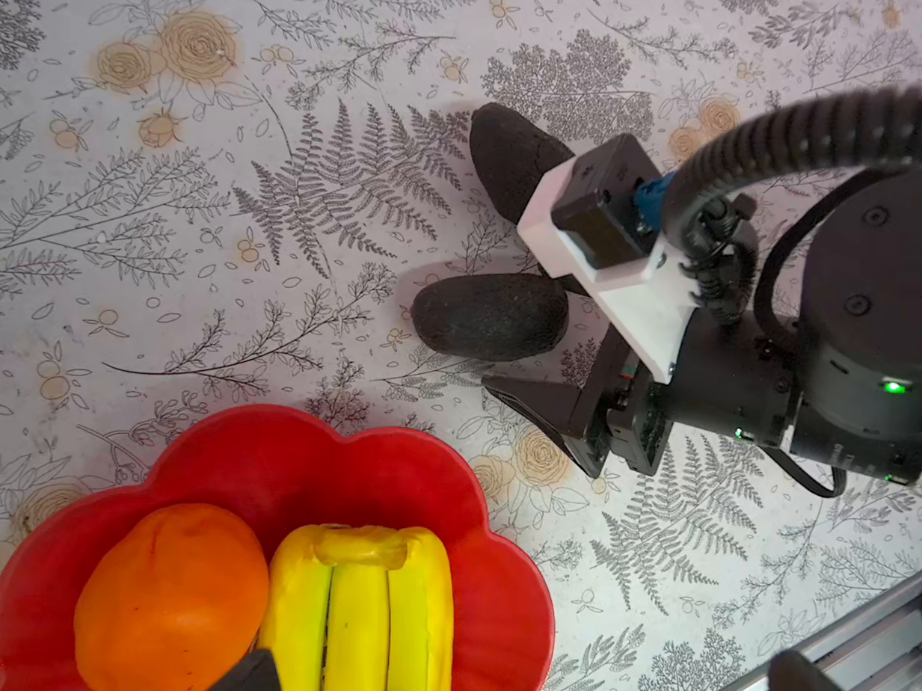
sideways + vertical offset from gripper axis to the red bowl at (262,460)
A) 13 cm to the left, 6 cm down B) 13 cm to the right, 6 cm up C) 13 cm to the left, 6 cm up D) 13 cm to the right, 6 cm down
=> A)
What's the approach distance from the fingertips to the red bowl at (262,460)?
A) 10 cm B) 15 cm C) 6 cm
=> B)
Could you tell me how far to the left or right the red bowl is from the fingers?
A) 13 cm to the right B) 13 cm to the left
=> B)
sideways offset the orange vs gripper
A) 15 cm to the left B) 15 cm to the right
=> A)
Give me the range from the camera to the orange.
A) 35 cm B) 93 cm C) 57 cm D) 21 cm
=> D)
